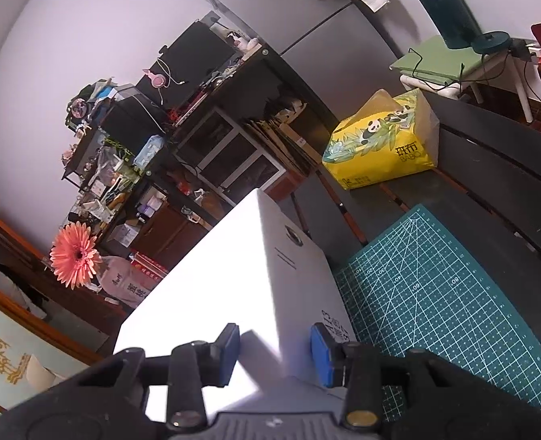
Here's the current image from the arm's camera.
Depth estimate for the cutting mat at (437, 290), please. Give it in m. I'd estimate 0.20 m.
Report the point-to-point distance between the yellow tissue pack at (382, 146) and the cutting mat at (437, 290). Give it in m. Around 0.17 m.
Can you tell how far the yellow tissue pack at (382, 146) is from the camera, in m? 0.30 m from the camera.
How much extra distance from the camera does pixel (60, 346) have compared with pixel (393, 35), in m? Looks like 0.29 m.
